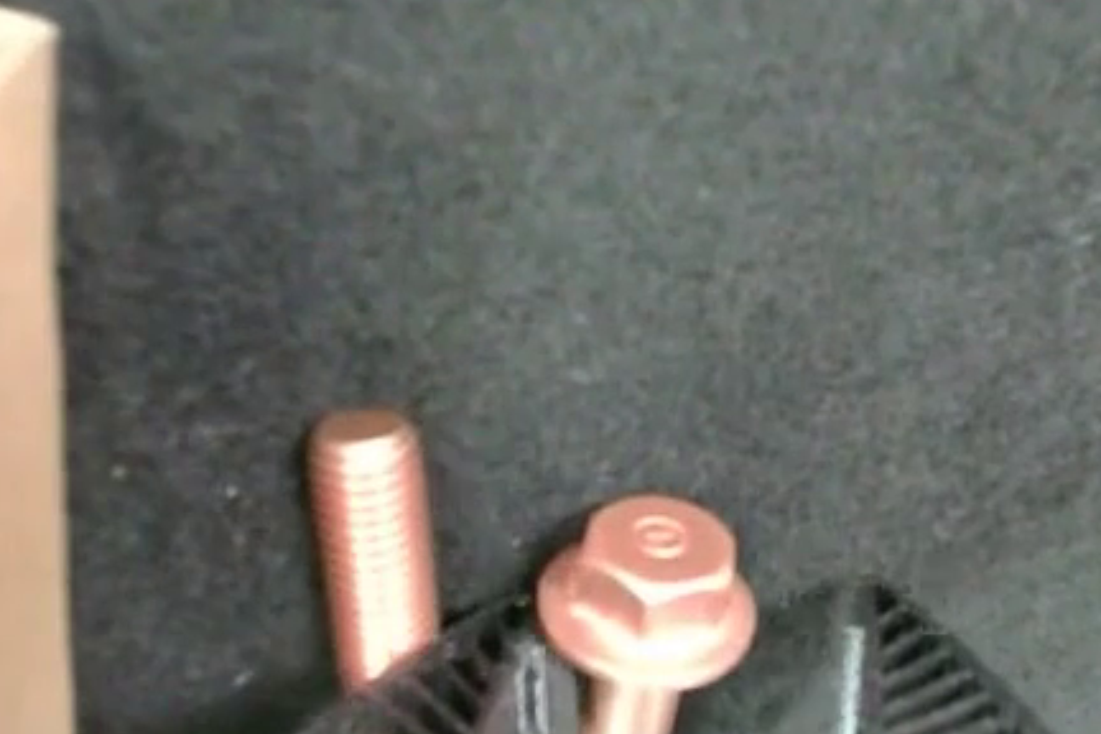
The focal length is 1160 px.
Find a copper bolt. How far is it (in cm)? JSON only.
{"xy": [368, 488], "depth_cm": 10.3}
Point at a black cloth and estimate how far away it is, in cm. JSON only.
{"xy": [974, 202], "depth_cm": 11.0}
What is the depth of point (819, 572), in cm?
13.2
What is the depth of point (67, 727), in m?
0.112
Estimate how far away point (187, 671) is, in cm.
11.7
